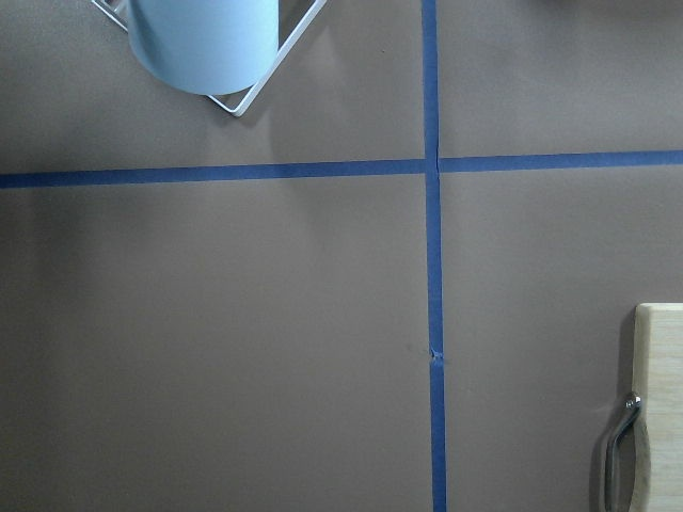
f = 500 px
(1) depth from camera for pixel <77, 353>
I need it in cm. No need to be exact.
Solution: roughly 35 centimetres
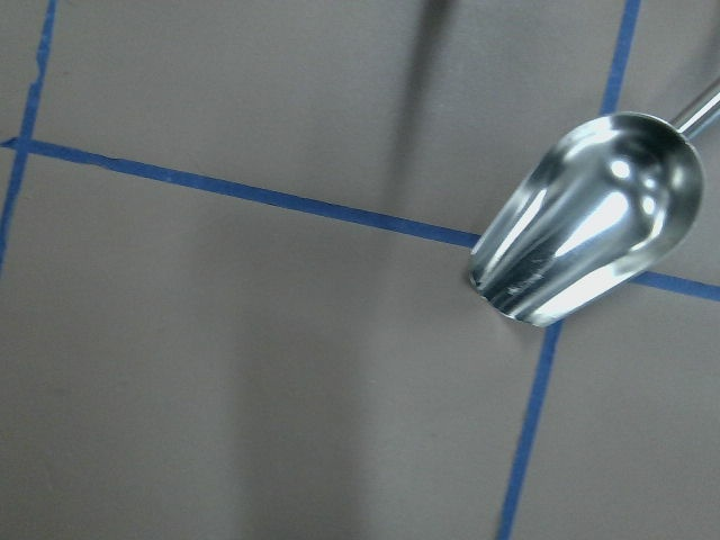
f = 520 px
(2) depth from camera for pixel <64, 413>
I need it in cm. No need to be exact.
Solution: roughly 38 centimetres
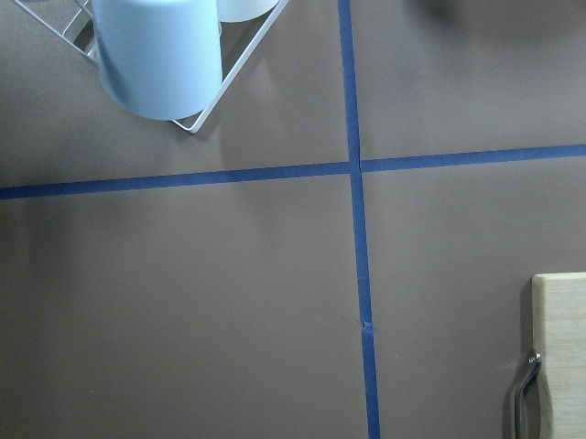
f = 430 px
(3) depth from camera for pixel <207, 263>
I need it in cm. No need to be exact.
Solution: roughly 36 centimetres
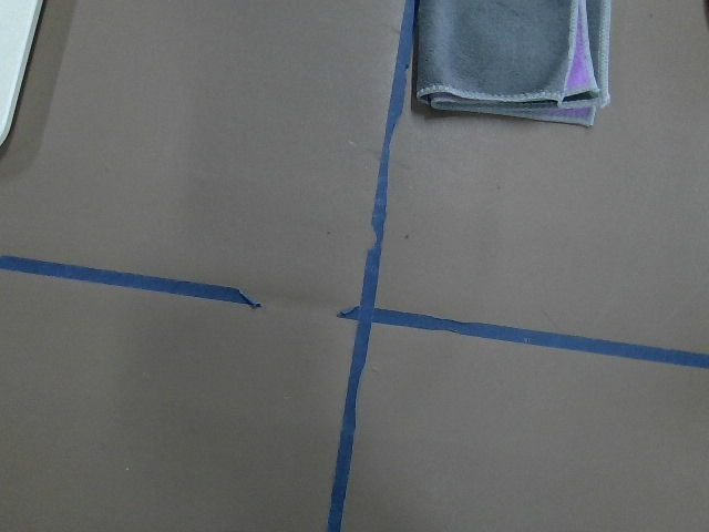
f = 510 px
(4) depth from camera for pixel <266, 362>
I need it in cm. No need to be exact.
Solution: roughly 35 centimetres
